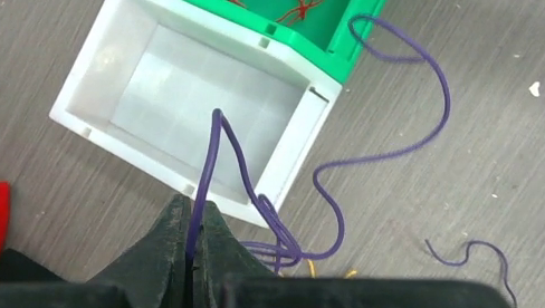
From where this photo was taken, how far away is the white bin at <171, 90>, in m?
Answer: 0.411 m
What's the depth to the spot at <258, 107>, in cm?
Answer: 40.1 cm
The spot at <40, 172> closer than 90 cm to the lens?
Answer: Yes
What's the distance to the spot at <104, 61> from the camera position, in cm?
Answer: 36.1 cm
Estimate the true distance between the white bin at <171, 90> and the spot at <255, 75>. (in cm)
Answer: 7.4 cm
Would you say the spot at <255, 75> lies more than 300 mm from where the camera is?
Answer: Yes
